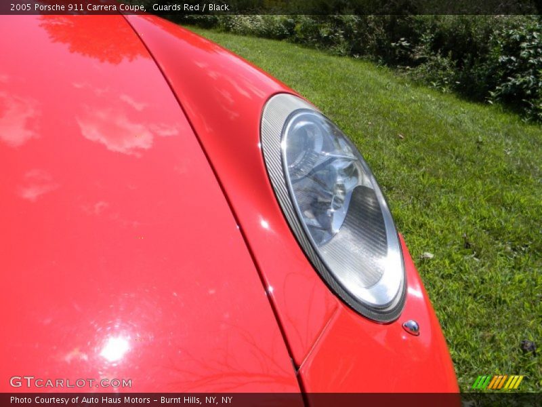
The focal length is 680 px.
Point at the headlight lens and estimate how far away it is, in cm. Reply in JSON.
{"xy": [335, 206], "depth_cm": 84.6}
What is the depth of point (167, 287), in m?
0.65
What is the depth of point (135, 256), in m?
0.66
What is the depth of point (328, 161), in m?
0.89
